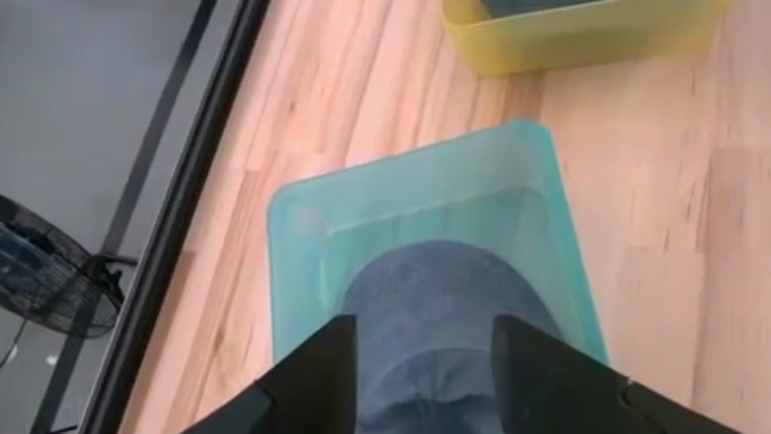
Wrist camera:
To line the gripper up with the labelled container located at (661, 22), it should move 17cm right and 7cm up.
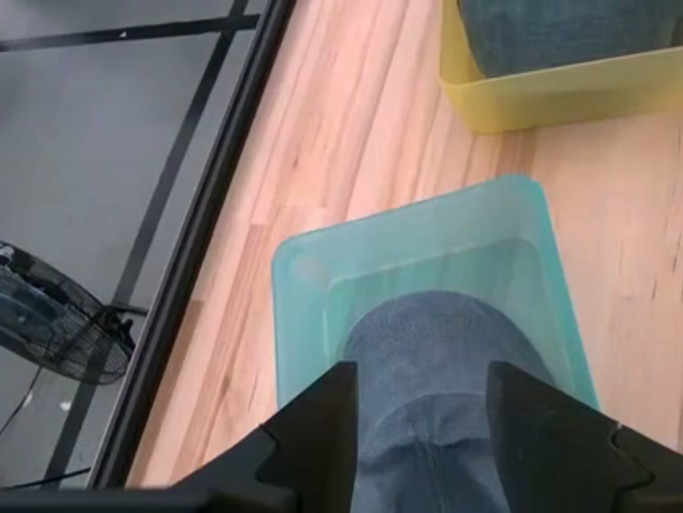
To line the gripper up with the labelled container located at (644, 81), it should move 17cm right and 7cm up.
